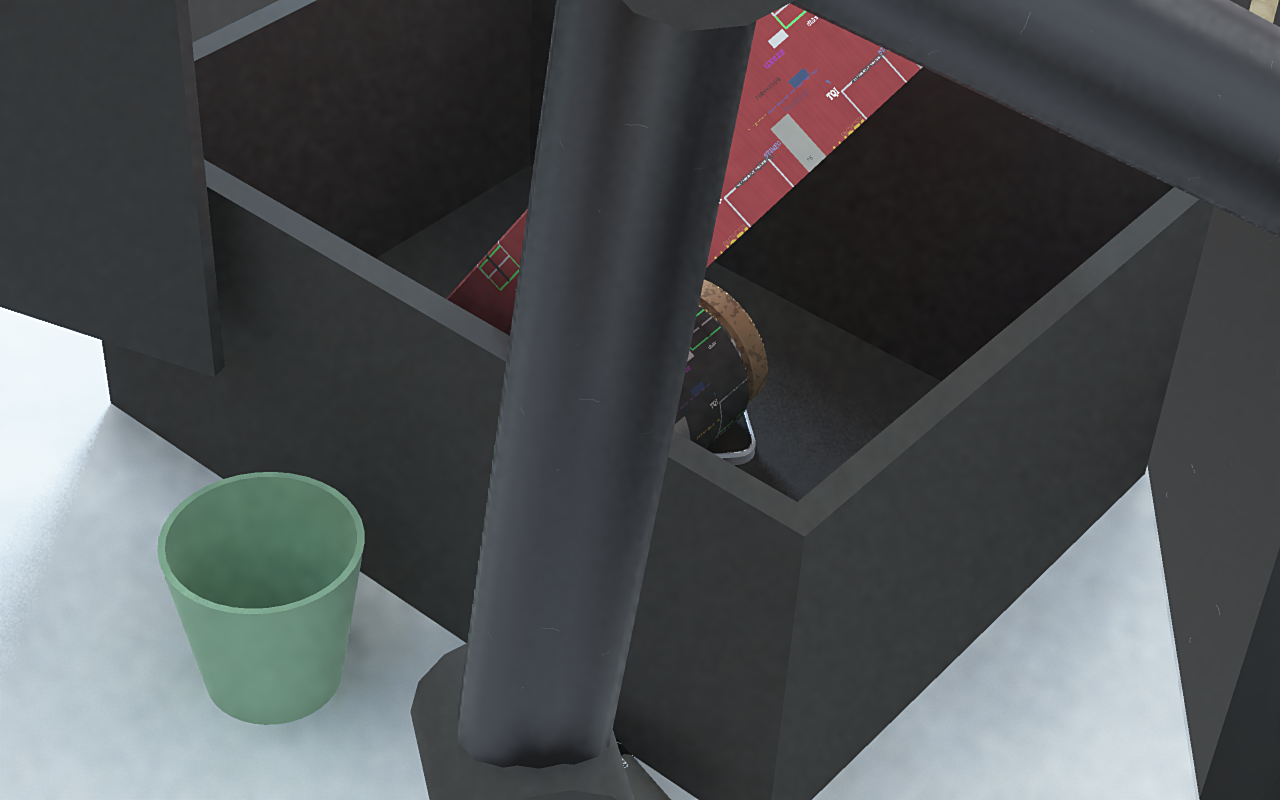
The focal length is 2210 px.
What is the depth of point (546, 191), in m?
0.52
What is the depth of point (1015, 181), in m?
1.01
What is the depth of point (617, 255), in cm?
51.3
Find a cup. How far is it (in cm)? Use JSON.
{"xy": [265, 566], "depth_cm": 94.0}
